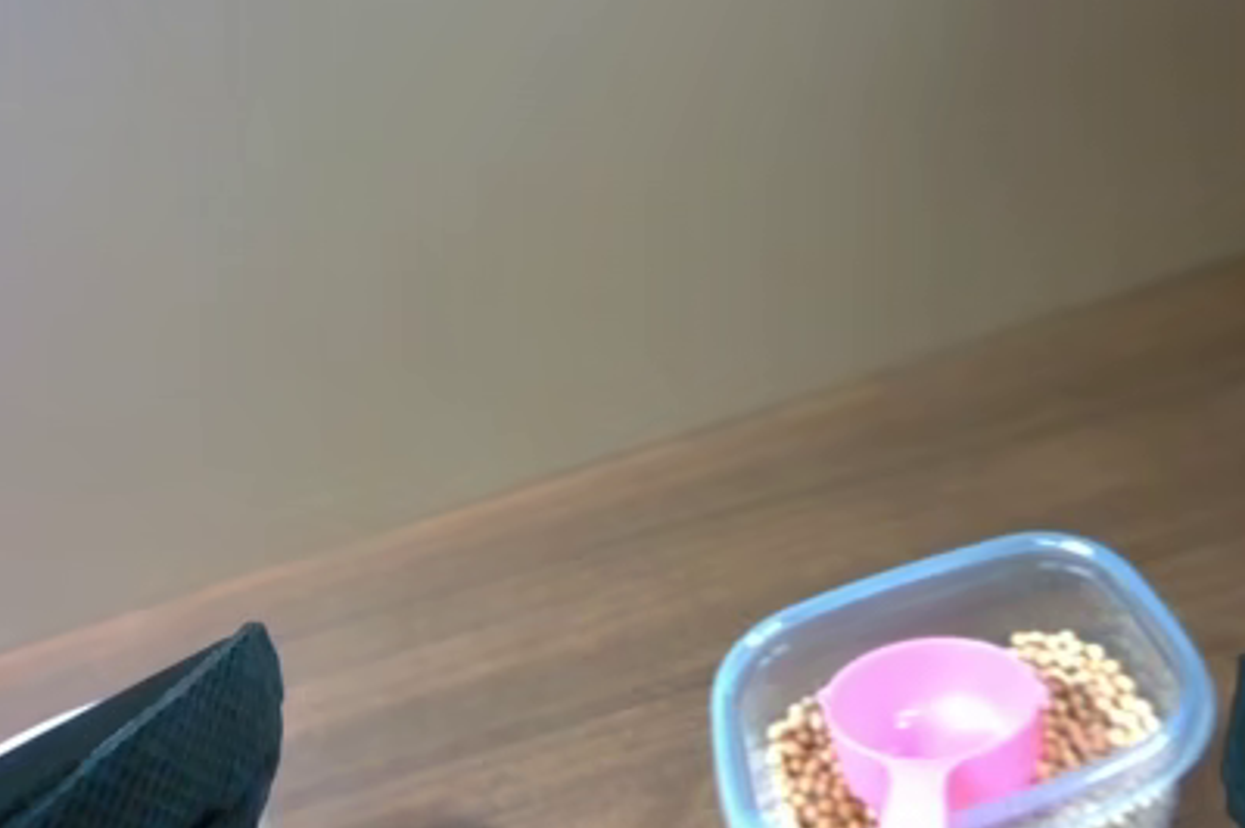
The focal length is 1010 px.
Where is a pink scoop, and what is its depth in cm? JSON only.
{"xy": [938, 701], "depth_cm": 37.2}
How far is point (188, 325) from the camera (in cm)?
60.4
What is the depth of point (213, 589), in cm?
66.3
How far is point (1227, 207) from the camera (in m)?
0.69
